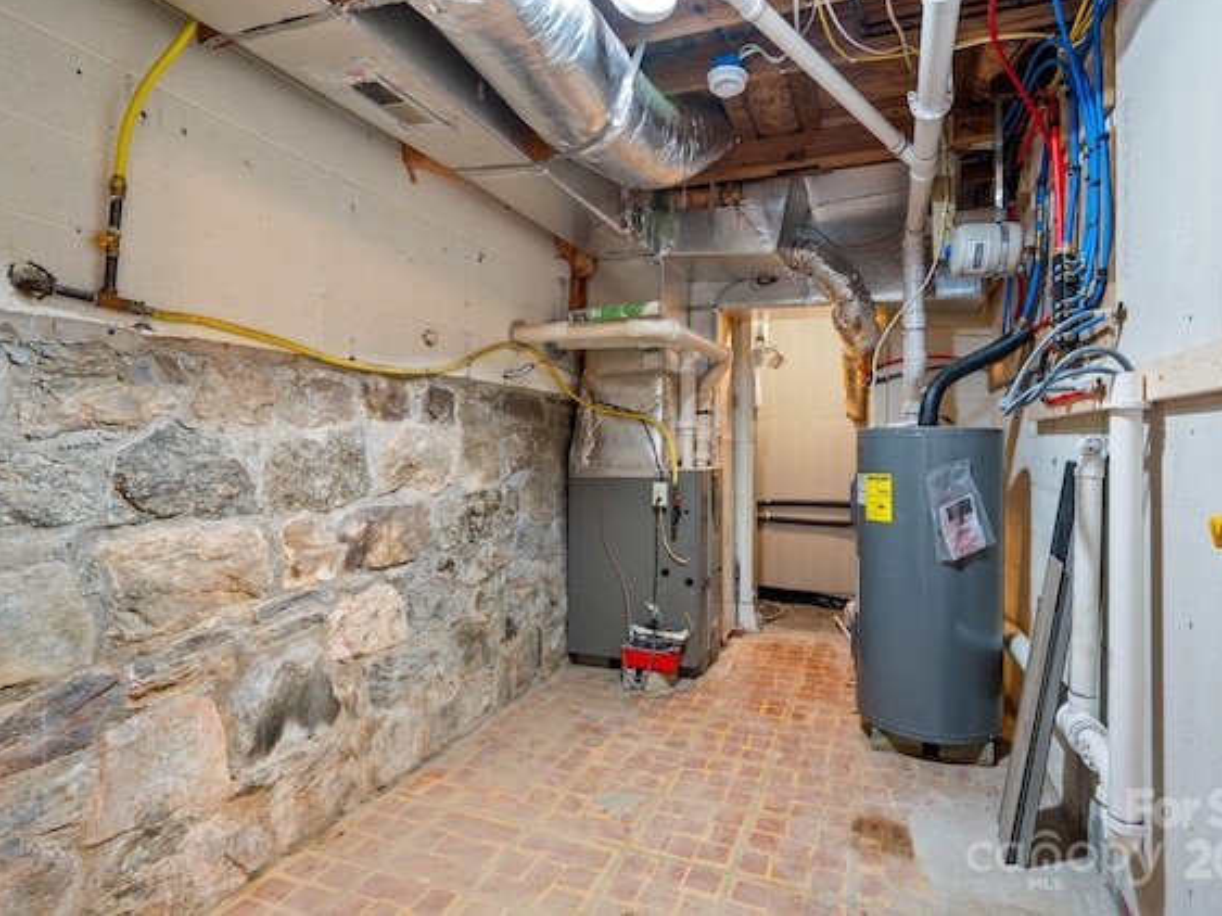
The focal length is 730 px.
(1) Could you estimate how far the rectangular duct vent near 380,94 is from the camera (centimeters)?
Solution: 191.8 centimeters
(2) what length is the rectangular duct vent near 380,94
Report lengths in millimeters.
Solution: 420 millimeters
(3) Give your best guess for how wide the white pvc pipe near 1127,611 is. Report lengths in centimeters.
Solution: 6.5 centimeters
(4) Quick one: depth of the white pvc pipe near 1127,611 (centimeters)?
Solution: 155.5 centimeters
